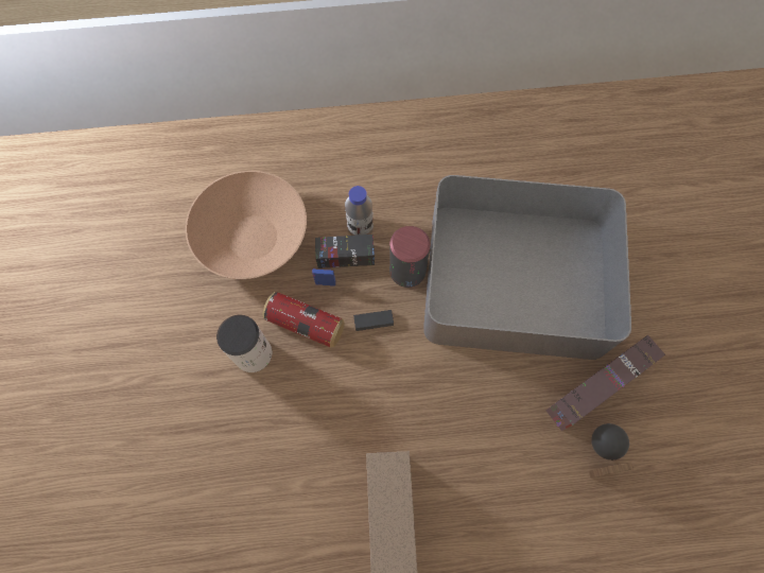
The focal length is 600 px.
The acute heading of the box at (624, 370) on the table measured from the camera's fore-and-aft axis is 56°.
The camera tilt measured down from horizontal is 69°.
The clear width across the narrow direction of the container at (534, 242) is 10.5 in.
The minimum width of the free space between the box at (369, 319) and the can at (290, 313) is 0.7 in.
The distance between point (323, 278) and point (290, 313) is 3.5 in.
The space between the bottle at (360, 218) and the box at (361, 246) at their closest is 0.5 in.
